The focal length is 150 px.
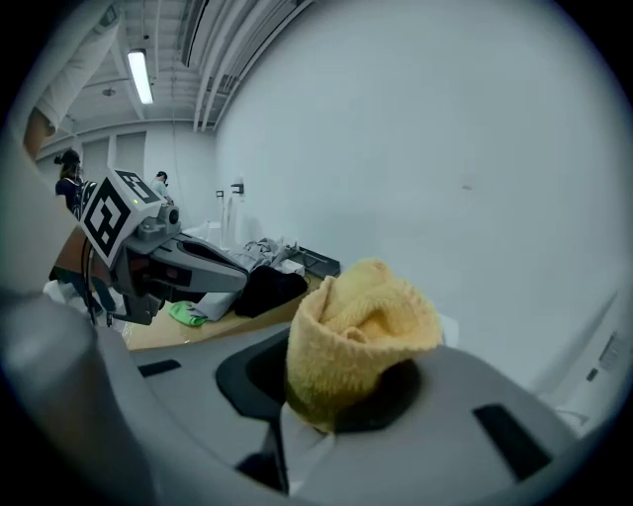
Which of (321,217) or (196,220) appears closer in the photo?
(321,217)

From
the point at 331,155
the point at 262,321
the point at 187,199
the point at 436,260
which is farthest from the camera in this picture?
the point at 187,199

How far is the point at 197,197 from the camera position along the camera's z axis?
2524mm

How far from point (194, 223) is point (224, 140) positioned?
69.78 inches

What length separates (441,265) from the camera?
0.353 meters

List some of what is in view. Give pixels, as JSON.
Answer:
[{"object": "cloth", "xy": [362, 331]}]

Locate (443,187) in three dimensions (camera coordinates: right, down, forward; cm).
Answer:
(33.1, -16.7, 31.5)

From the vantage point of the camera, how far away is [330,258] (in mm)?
670

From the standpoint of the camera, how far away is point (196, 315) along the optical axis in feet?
1.096

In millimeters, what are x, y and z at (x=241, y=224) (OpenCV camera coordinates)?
(-863, -273, 1534)

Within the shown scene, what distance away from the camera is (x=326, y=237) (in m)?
0.668

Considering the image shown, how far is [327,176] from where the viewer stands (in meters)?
0.603

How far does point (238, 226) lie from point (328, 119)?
4.852 feet

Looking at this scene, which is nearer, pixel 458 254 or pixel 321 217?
pixel 458 254

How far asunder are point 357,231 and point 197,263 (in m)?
0.505

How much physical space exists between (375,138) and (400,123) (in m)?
0.097

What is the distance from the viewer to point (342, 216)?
58.6cm

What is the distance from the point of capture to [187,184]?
2.371 metres
